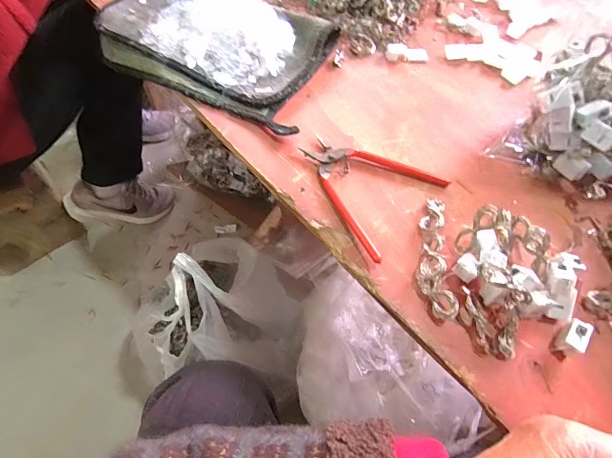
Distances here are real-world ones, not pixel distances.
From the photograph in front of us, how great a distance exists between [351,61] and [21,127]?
0.482 m

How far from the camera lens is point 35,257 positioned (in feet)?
2.809

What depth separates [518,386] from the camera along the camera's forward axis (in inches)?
11.04

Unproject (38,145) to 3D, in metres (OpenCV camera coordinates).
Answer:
(-0.487, -0.152, 0.651)

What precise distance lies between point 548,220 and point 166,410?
405mm

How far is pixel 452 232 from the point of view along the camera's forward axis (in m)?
0.339

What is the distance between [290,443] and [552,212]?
334 mm

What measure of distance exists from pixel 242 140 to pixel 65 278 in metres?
0.718

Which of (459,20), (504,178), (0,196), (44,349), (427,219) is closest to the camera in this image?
(427,219)

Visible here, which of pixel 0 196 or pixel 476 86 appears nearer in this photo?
pixel 476 86

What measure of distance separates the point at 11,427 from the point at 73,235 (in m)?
0.421

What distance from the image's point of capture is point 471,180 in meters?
0.378

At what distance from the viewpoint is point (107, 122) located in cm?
73.2

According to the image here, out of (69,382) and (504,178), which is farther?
(69,382)

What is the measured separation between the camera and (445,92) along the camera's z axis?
0.454 metres

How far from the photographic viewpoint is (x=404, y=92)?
0.446 meters

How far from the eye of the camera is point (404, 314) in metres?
0.299

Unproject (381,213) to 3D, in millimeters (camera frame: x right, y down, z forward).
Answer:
(74, -16, 350)

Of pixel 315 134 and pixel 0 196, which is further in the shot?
pixel 0 196

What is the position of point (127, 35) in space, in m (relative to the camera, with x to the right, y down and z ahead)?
(-0.225, -0.243, 0.450)

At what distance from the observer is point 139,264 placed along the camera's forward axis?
34.96 inches

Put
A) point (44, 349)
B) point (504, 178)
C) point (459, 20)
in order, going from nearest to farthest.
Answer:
point (504, 178) < point (459, 20) < point (44, 349)

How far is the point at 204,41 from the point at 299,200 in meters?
0.252
